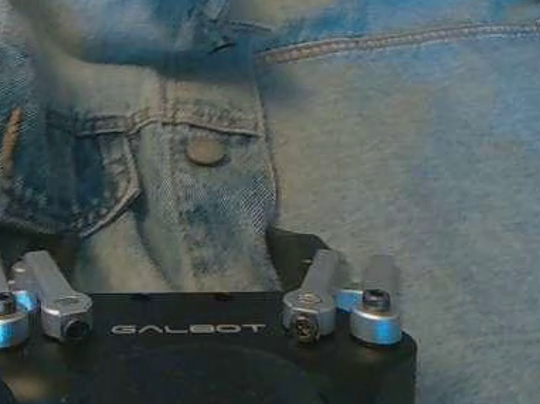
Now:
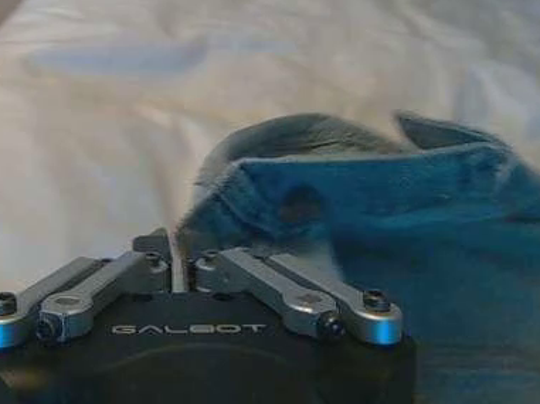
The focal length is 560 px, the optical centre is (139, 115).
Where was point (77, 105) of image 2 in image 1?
out of view
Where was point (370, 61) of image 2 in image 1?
out of view
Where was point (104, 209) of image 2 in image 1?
out of view
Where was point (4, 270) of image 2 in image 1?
out of view
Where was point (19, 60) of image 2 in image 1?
out of view
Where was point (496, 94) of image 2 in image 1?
out of view
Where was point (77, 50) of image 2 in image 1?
out of view
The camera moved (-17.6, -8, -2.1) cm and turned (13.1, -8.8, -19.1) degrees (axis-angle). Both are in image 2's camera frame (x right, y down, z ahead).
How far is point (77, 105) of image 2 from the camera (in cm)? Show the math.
In image 1: out of view, so can't triangulate
Depth ≈ 36.8 cm
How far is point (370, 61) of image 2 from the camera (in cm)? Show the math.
In image 1: out of view, so can't triangulate
Depth ≈ 60.1 cm
